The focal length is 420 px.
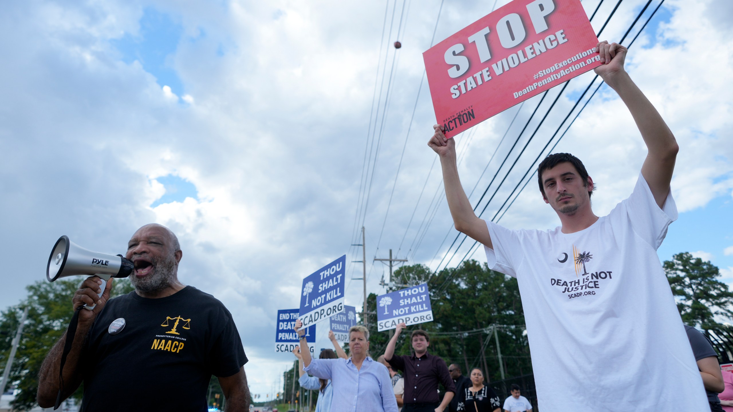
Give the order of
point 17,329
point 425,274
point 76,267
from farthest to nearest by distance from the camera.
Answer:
point 425,274 > point 17,329 > point 76,267

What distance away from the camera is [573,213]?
210cm

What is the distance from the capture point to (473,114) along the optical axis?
2.79 m

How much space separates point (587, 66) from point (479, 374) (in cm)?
678

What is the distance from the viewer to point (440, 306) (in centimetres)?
4272

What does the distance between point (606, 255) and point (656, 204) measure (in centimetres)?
31

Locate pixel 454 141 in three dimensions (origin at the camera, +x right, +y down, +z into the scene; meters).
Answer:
(0.57, -0.42, 2.68)

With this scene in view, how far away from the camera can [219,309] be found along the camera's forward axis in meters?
2.83

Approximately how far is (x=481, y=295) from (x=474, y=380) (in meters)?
37.2

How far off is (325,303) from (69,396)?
5423mm

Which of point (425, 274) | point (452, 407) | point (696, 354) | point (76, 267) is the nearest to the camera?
point (76, 267)

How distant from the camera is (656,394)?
1.53 meters

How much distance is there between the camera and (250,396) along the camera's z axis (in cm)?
300

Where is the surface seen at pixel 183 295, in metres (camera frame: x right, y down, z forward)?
(-1.23, 0.61, 2.80)

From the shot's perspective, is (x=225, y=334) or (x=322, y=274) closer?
(x=225, y=334)

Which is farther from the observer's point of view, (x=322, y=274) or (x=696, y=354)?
(x=322, y=274)

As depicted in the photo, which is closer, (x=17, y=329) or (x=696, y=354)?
(x=696, y=354)

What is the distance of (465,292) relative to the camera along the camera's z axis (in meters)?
45.0

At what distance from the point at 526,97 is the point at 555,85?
19 centimetres

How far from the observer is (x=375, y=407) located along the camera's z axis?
488 cm

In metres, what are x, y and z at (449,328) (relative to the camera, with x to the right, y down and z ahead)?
(8.69, 12.78, 43.44)

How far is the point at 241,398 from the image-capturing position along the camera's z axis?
9.15 feet

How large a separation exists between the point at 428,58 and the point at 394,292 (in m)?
8.99
